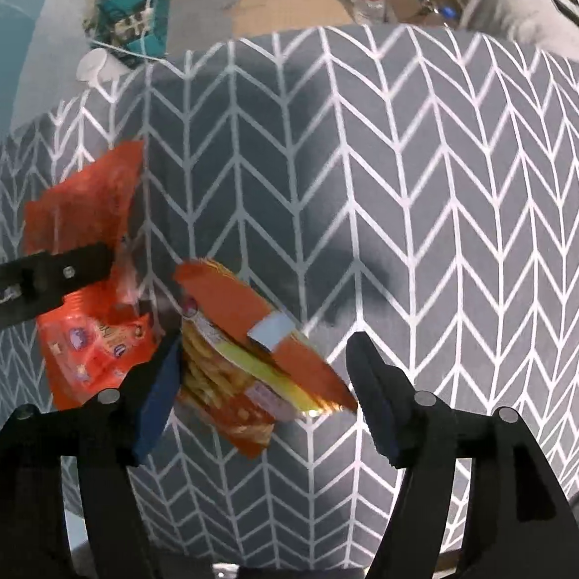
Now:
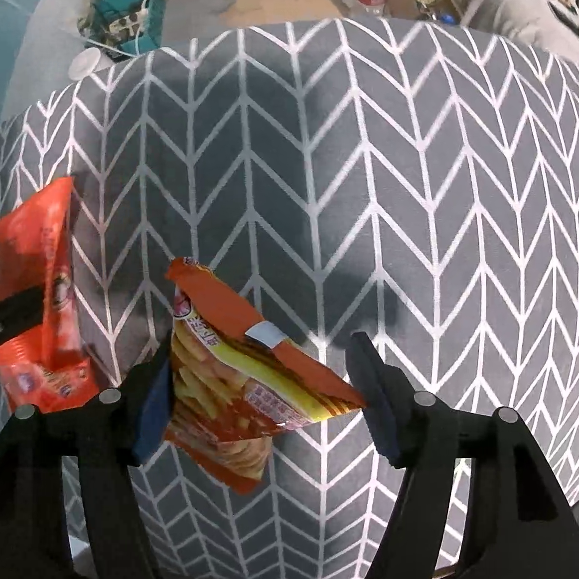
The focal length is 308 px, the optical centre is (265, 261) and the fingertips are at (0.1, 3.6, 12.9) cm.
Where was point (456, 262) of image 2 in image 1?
[431, 255]
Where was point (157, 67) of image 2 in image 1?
[156, 79]
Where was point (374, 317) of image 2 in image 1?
[353, 305]
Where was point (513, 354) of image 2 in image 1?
[493, 344]
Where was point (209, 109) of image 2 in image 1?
[202, 118]
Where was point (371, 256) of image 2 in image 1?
[349, 249]
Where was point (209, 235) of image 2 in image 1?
[205, 234]
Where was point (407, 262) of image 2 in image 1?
[383, 255]
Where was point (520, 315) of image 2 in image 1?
[499, 306]
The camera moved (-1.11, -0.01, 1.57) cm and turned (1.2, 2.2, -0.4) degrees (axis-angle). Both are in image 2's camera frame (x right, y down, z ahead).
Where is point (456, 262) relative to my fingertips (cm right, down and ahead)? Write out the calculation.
In image 1: (431, 255)
Lens distortion: too large to triangulate
Depth ≈ 11.8 cm
Right of the camera ≈ 8.5 cm
Down from the camera ≈ 0.0 cm
Offset = (right, down, depth) - fingertips = (8.5, 0.0, 11.8) - (0.1, 3.6, 12.9) = (8.4, -3.6, -1.1) cm
Between the fingers? no
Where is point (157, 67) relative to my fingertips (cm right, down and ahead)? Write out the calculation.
In image 1: (156, 79)
Lens distortion: too large to triangulate
Depth ≈ 13.5 cm
Right of the camera ≈ -5.9 cm
Down from the camera ≈ -10.5 cm
Offset = (right, down, depth) - fingertips = (-5.9, -10.5, 13.5) - (0.1, 3.6, 12.9) = (-6.0, -14.1, 0.6) cm
Between the fingers? no
